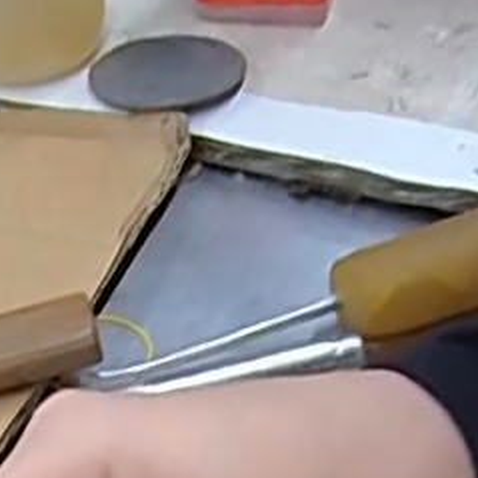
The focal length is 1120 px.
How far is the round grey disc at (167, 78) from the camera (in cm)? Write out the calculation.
Edges: (88, 73), (245, 73)
Real size ≈ 5.9 cm
Size in pixels = 245 - 88 = 157 px
Distance from the camera = focal length * real size / size in pixels = 1120 * 5.9 / 157 = 42.1 cm
